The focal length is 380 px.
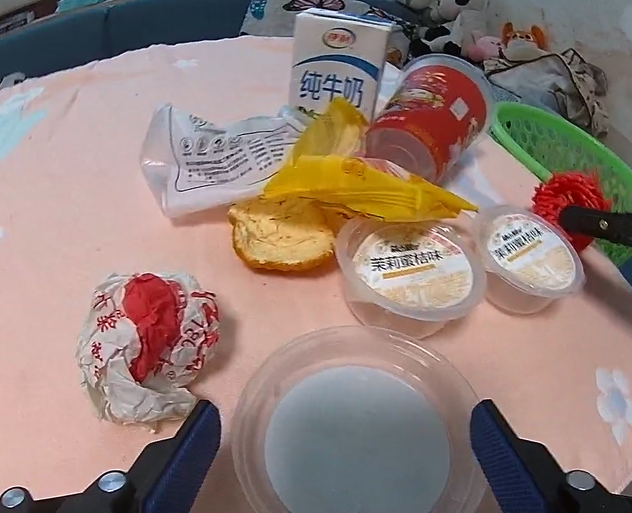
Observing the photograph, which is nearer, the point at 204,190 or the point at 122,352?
the point at 122,352

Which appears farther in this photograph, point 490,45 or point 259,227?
point 490,45

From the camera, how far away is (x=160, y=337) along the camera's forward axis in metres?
0.116

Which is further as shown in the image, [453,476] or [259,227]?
[259,227]

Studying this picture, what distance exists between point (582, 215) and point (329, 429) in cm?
19.7

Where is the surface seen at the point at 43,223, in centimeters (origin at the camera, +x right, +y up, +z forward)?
(-18.1, 2.8, 20.5)

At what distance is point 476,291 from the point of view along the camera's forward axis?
6.05 inches

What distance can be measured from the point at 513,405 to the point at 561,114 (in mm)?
1072

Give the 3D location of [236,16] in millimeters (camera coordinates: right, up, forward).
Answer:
(-272, 810, 1072)

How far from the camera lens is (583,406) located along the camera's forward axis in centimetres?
15.2

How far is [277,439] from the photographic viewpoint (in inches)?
5.17

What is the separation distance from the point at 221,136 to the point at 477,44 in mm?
1258

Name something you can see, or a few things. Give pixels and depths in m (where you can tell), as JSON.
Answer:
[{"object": "net", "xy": [568, 193]}, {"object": "yellow packet", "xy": [361, 185], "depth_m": 0.164}, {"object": "milk carton", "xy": [339, 65], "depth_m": 0.239}, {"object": "crumpled red-white wrapper", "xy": [148, 346], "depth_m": 0.113}, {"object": "plastic bag", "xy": [214, 163], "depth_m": 0.209}, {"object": "orange peel", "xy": [277, 237], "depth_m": 0.191}]

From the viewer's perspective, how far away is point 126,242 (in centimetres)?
19.9

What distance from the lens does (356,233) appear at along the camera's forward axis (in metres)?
0.173

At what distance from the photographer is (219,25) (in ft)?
3.514

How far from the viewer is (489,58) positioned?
1.051 meters

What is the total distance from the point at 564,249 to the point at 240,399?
0.611 feet
